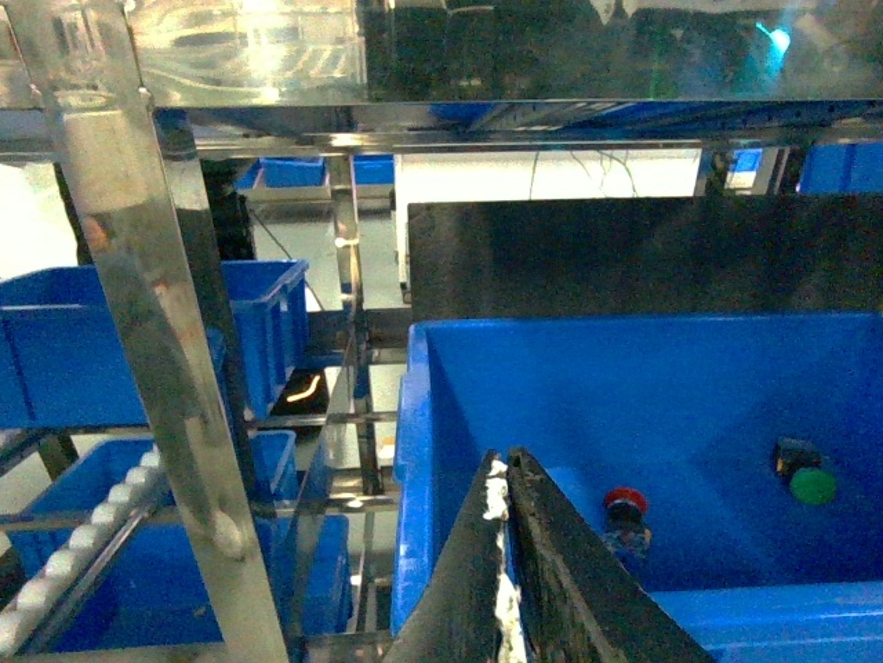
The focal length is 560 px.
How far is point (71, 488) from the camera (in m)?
0.917
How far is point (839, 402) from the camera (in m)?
0.565
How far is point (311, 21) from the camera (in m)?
0.171
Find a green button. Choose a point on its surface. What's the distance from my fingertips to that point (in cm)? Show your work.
Where the fingertips would meet: at (501, 475), depth ≈ 10.0 cm
Green button: at (814, 486), depth ≈ 52.2 cm
Forward = object depth - fingertip depth = 52.2 - 10.0 = 42.2 cm
Right of the fingertips ≈ 33.1 cm
Down from the fingertips ≈ 10.7 cm
Straight-line distance = √(forward² + right² + down²) = √(42.2² + 33.1² + 10.7²) = 54.7 cm
